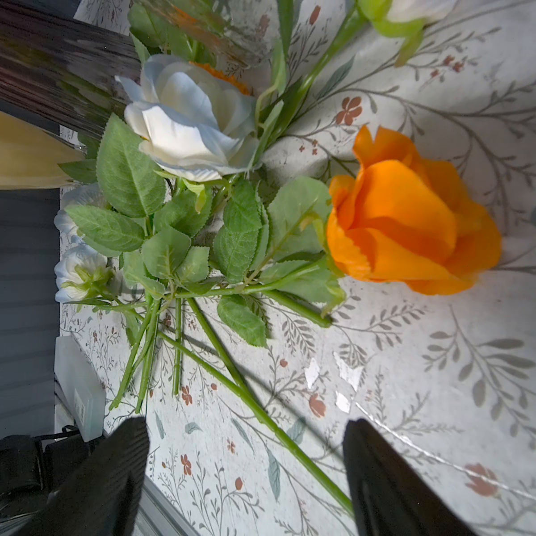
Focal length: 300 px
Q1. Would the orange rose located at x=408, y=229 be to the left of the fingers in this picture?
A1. No.

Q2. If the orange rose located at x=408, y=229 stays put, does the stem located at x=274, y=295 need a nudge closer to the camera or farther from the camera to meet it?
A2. Closer.

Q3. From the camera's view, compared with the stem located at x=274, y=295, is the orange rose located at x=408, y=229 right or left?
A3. Right.

